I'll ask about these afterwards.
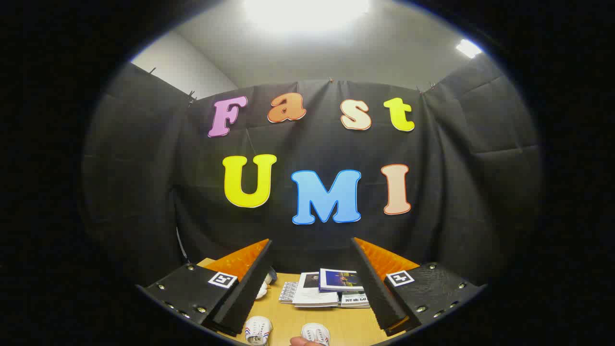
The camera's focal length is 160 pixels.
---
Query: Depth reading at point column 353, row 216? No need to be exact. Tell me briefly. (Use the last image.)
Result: Roughly 768 millimetres from the viewpoint.
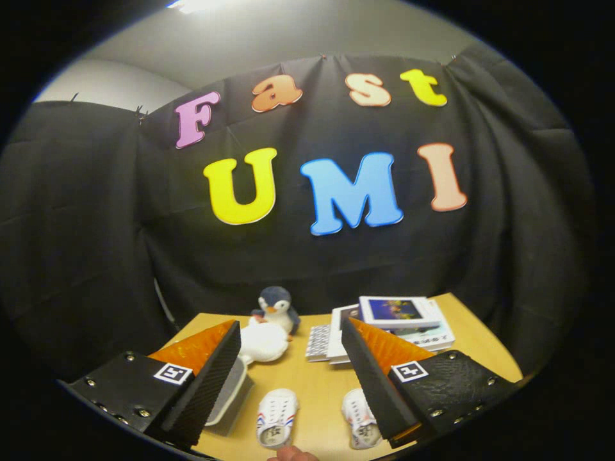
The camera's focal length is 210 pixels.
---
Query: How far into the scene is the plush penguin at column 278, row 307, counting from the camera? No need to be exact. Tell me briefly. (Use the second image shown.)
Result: 609 millimetres.
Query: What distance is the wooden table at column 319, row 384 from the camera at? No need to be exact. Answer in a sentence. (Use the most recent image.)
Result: I'd say 399 millimetres.
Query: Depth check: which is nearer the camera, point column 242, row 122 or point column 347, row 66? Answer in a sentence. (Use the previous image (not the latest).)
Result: Point column 242, row 122 is in front.
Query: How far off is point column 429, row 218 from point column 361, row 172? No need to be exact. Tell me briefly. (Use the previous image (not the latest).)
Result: About 572 millimetres apart.
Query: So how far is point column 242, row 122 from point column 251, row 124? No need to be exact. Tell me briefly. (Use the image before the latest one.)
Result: Roughly 75 millimetres.
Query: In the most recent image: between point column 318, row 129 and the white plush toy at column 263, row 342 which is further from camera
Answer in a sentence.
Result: Point column 318, row 129 sits farther back.
